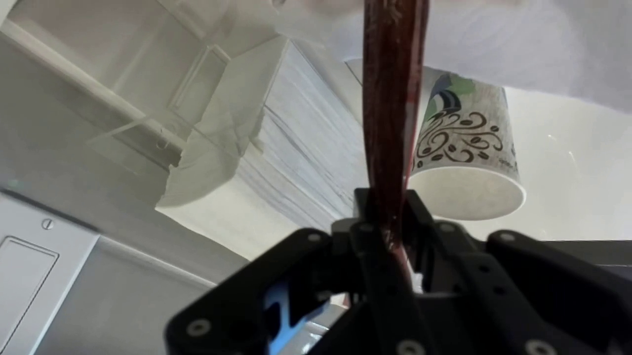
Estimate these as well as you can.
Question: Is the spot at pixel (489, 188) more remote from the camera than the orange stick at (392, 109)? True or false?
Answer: True.

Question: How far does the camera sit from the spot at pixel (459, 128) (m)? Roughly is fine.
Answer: It's roughly 0.26 metres from the lens.

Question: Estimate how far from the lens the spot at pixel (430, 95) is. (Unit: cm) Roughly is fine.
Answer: The camera is 32 centimetres from the spot at pixel (430, 95).

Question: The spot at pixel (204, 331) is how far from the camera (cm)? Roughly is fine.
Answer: The camera is 8 centimetres from the spot at pixel (204, 331).

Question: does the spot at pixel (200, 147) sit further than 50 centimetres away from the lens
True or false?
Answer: False.

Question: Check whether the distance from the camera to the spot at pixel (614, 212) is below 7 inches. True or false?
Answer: False.

